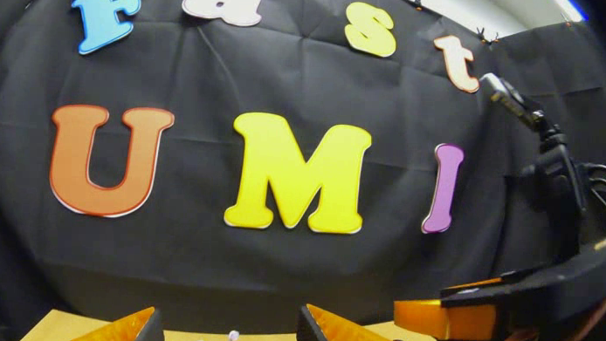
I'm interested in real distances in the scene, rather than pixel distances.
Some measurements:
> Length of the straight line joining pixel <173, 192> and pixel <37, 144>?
around 39.6 cm
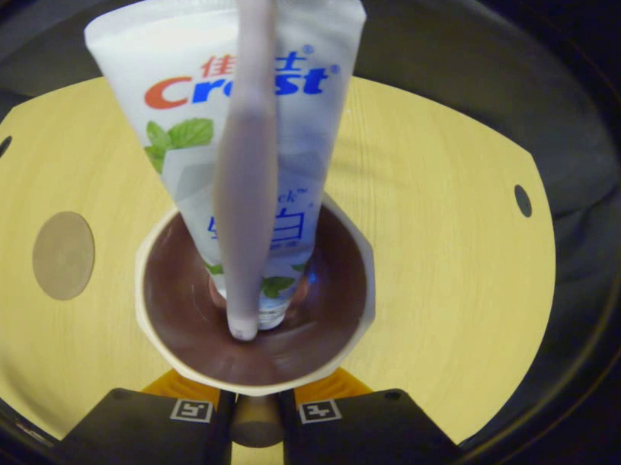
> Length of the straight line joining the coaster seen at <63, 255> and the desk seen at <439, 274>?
around 34.7 cm
